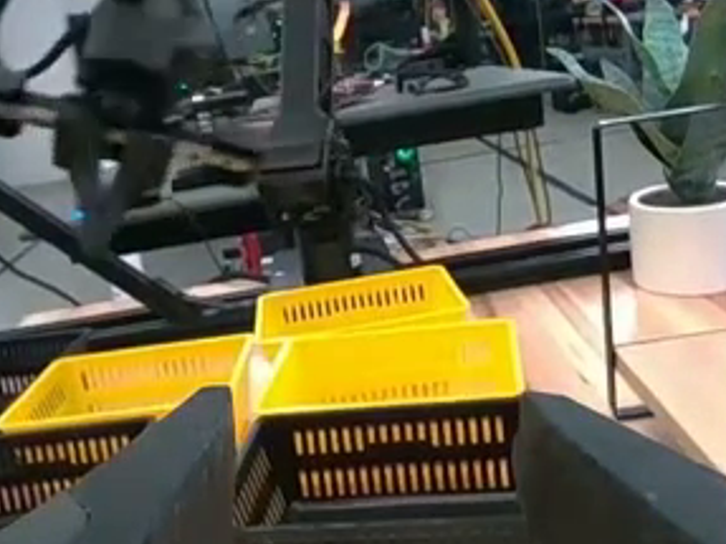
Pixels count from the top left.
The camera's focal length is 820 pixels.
Pixel (284, 266) is at a depth of 0.882 m.
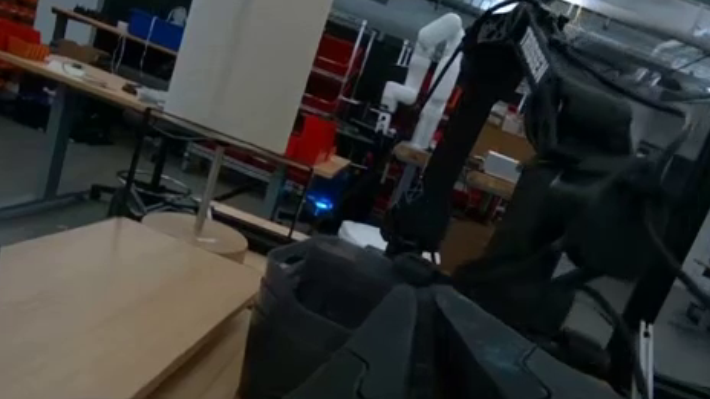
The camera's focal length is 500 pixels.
Pixel (592, 95) is at a depth of 0.380 m.
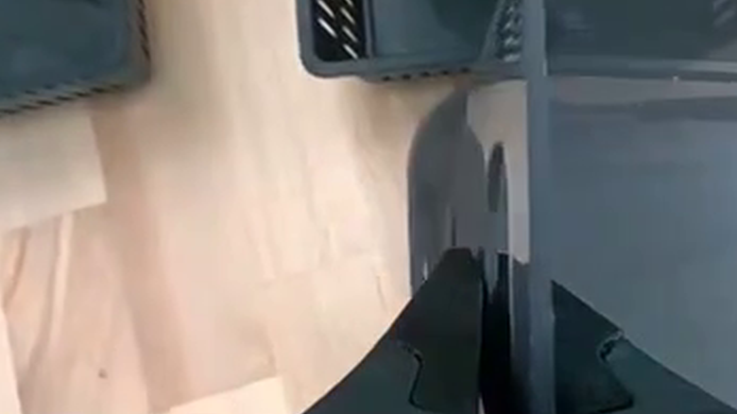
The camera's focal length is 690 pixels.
Pixel (245, 357) is at a depth of 0.256 m.
